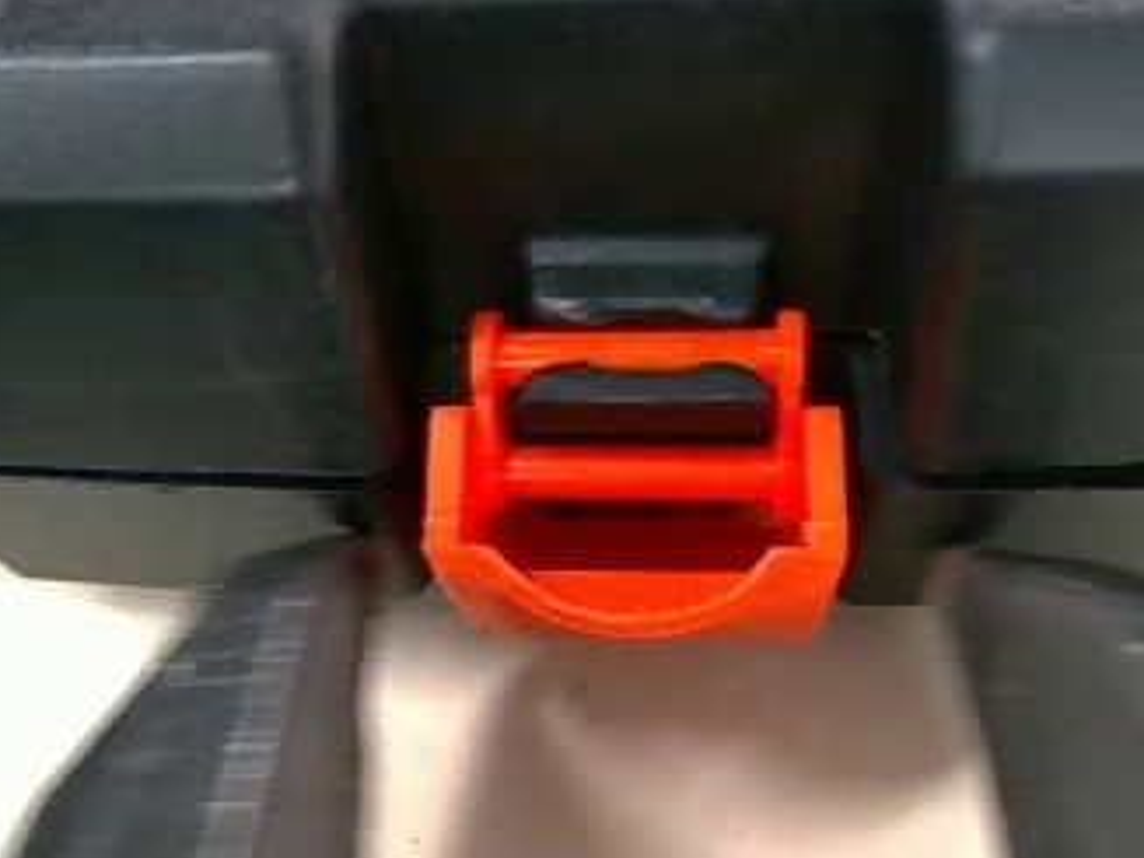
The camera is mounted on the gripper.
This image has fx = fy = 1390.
> How much is the width of the orange latch?
[A] 0.007 m
[B] 0.004 m
[C] 0.014 m
[D] 0.027 m
[D] 0.027 m
